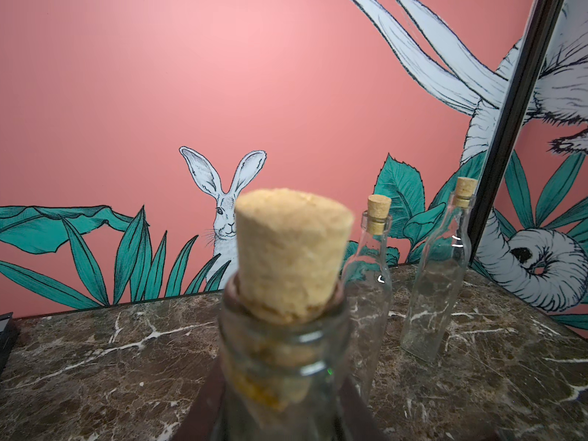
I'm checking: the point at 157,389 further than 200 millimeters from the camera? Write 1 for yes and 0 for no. 1
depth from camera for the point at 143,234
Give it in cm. 47.4 centimeters
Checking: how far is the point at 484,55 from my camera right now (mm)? 569 millimeters
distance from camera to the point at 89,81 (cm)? 36.7 centimeters
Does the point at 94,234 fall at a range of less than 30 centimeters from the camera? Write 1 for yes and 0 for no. 0
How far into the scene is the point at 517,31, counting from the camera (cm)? 56.9 centimeters
